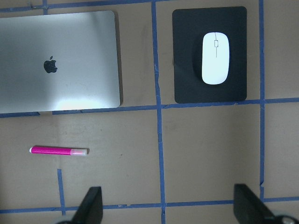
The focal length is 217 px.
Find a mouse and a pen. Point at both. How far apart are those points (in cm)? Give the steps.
Mouse: pixel (215, 57), depth ≈ 46.9 cm
Pen: pixel (59, 151), depth ≈ 51.4 cm
Difference in the image plane ≈ 41.3 cm
Depth difference = 51.4 - 46.9 = 4.5 cm
Distance = √(difference in the image plane² + depth difference²) = √(41.3² + 4.5²) = 41.5 cm
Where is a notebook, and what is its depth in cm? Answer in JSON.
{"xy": [83, 46], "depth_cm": 48.9}
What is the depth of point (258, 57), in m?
0.490
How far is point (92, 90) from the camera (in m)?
0.499
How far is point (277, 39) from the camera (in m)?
0.484
